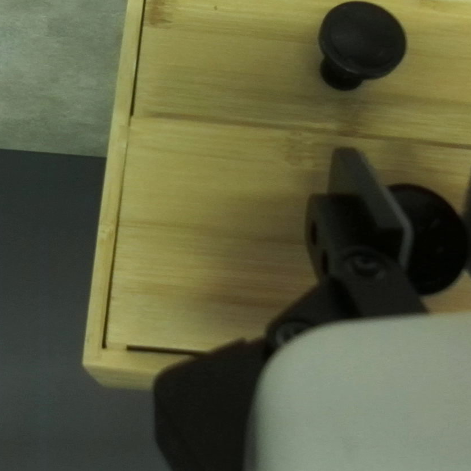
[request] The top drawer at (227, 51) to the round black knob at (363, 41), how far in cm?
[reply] The distance of the top drawer at (227, 51) from the round black knob at (363, 41) is about 4.9 centimetres.
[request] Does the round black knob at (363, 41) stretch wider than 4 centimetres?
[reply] nope
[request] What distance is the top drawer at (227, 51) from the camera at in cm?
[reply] Measured from the camera, the top drawer at (227, 51) is 22.8 centimetres away.
